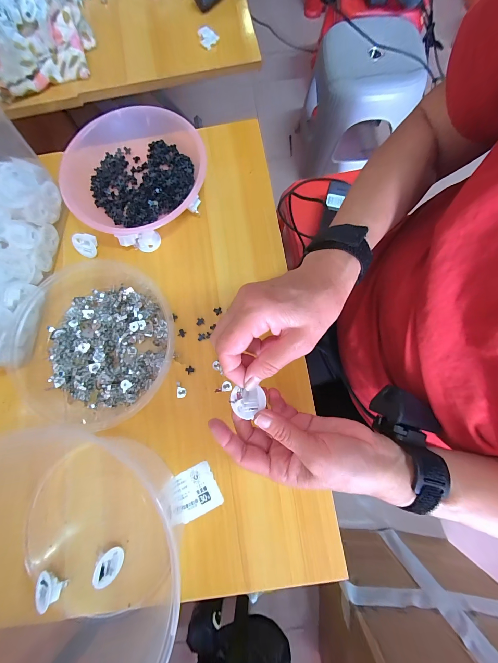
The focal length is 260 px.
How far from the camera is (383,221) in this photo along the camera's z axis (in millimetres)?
237

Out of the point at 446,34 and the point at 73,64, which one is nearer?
the point at 73,64

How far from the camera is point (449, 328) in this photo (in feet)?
0.76

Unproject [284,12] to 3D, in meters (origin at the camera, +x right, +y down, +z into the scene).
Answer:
(0.134, -1.219, 0.994)

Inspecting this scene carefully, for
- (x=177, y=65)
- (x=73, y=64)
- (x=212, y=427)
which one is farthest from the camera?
(x=177, y=65)

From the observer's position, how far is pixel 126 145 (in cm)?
39.1

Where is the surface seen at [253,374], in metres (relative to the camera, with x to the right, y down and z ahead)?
(0.004, 0.035, 0.215)

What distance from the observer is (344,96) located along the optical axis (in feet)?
2.20

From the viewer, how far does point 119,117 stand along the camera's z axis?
36.4cm

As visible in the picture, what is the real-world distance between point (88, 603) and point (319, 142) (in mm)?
1307

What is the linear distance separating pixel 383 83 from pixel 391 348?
778 millimetres

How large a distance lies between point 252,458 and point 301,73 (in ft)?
4.64

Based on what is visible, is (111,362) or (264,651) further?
(264,651)

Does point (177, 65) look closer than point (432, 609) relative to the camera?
No

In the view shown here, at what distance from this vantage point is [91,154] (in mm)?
379

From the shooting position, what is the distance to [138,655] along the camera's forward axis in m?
0.53

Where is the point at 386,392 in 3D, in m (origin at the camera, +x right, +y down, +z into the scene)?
(0.130, 0.057, 0.245)

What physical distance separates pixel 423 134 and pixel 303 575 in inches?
17.94

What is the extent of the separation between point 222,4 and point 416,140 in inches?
18.69

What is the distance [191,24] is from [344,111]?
419 mm

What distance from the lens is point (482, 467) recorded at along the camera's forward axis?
23.1cm

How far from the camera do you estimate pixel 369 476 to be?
0.20 meters

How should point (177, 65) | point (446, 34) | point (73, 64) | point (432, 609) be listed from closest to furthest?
point (73, 64)
point (432, 609)
point (177, 65)
point (446, 34)
